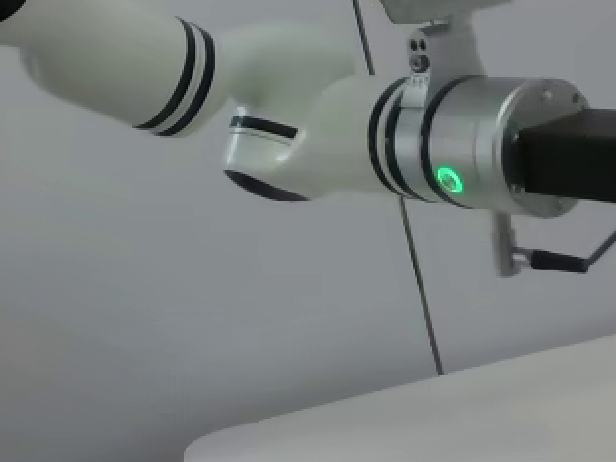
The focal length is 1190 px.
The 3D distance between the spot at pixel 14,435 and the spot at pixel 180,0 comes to 336mm.
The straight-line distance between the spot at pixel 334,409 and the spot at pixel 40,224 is 248mm.
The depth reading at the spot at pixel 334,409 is 856mm.
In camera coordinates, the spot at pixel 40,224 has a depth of 857mm.
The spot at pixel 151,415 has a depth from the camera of 882mm.
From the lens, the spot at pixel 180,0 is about 838mm away.
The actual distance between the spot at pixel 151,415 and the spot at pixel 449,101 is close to 463mm.
